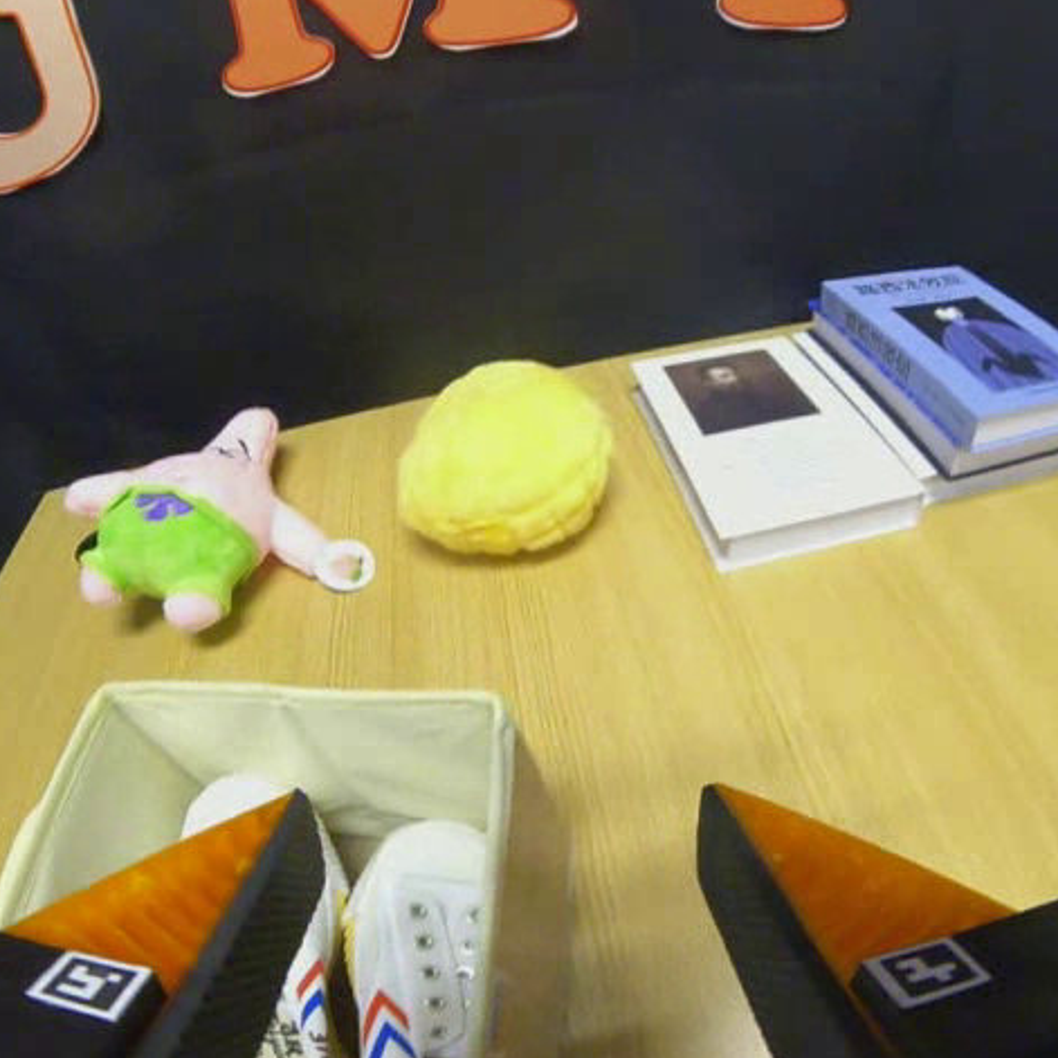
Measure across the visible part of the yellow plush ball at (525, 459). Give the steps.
Real size ≈ 14.4 cm
Edge pixels: (404, 452), (612, 465)
Apparent size = √((612 − 404)² + (465 − 452)²) = 208 px
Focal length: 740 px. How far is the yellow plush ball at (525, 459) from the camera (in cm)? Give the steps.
Depth = focal length × real size ÷ apparent size = 740 × 14.4 ÷ 208 = 51.2 cm
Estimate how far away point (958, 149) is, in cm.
63.0
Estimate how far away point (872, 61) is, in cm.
57.4
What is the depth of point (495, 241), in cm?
71.3
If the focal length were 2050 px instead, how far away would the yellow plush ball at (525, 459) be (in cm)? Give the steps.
Depth = focal length × real size ÷ apparent size = 2050 × 14.4 ÷ 208 = 141.9 cm
